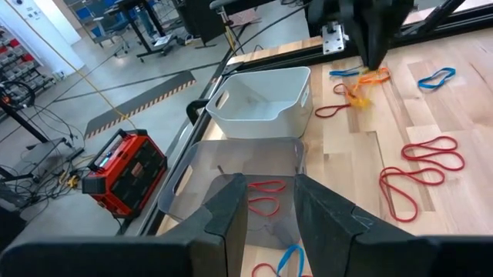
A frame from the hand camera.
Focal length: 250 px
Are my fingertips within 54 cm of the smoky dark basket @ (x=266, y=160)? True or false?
true

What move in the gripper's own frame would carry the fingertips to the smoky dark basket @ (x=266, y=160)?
1.7 cm right / 11.5 cm down / 27.9 cm forward

